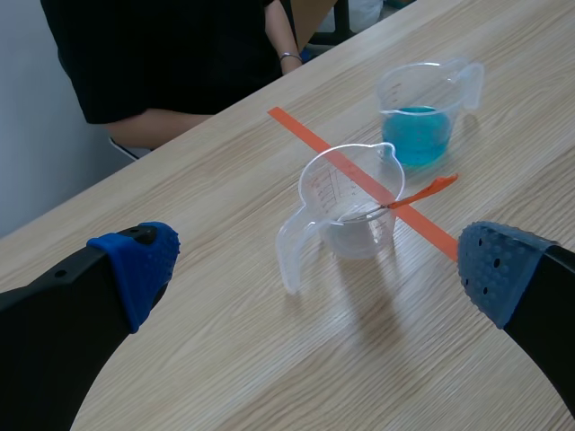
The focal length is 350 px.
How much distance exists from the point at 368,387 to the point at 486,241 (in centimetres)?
23.8

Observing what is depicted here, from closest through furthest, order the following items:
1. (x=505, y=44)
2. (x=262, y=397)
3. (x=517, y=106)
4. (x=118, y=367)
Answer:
(x=262, y=397)
(x=118, y=367)
(x=517, y=106)
(x=505, y=44)

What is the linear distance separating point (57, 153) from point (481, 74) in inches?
31.67

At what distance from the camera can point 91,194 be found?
0.513 meters

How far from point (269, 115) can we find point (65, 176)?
527 mm

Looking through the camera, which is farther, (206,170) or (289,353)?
(206,170)

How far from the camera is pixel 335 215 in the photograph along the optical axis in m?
0.404

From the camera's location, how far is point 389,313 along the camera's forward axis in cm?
32.7

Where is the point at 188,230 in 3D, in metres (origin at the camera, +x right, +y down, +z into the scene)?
(-0.125, 0.009, 0.435)

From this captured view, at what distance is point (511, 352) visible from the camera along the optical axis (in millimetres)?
288

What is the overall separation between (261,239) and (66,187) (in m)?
0.603

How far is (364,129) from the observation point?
1.579 feet

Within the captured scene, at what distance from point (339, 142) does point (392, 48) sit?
0.237m

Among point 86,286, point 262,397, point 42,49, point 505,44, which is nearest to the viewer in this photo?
point 86,286

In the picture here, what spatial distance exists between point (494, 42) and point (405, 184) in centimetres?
32.4

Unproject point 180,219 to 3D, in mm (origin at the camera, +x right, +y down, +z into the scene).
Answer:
(-140, -4, 449)

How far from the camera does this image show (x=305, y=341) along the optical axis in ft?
1.071

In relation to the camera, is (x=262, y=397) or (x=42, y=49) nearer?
(x=262, y=397)

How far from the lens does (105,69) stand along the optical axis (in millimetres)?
584

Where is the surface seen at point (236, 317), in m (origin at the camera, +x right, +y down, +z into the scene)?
(-0.054, 0.095, 0.354)

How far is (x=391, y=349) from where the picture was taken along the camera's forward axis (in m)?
0.308

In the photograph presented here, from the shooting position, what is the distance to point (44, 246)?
46.7 cm

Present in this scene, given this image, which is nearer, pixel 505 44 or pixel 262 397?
pixel 262 397
